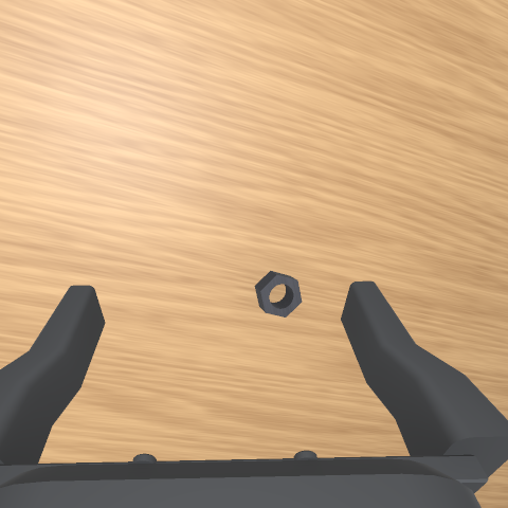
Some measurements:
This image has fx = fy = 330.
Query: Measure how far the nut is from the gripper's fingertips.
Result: ~99 mm
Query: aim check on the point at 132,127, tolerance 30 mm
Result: nope
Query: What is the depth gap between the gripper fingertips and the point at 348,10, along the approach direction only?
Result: ~159 mm
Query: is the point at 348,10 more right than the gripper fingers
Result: yep
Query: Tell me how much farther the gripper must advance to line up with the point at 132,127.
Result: ~105 mm
